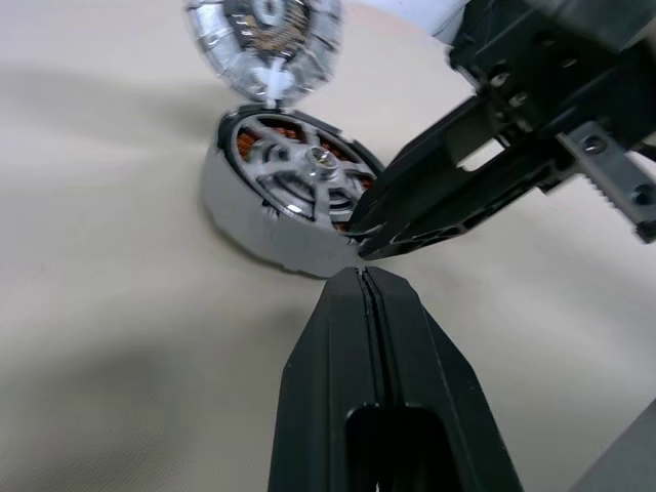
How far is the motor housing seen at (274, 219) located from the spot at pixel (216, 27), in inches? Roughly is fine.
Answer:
3 in
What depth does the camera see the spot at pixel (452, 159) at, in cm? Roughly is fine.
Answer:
15 cm
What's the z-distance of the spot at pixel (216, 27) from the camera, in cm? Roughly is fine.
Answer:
17 cm
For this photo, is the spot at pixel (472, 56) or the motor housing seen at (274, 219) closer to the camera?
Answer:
the spot at pixel (472, 56)
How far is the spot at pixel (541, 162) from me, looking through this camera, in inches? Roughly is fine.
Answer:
5 in
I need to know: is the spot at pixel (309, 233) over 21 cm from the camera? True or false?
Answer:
false
